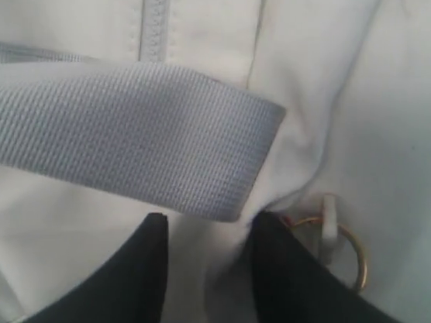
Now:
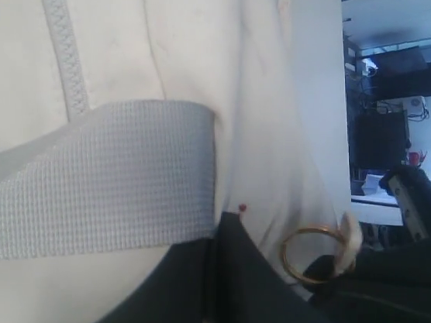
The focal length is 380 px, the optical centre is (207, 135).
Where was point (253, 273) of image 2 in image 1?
on the gripper
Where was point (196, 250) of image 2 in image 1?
on the gripper
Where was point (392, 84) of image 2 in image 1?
out of view
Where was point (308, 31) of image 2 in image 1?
out of view
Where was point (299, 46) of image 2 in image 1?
out of view
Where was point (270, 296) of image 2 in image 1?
on the gripper
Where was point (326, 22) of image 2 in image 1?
out of view
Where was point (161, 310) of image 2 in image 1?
on the gripper
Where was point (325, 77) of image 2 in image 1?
out of view
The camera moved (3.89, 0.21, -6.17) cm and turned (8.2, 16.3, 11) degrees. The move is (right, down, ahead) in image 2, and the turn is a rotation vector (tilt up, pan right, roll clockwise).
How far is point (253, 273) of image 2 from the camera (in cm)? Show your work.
Match in image 1: it moves with the camera, so can't triangulate
Depth ≈ 8.2 cm
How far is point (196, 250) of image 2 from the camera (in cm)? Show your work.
Match in image 1: it moves with the camera, so can't triangulate
Depth ≈ 9.1 cm
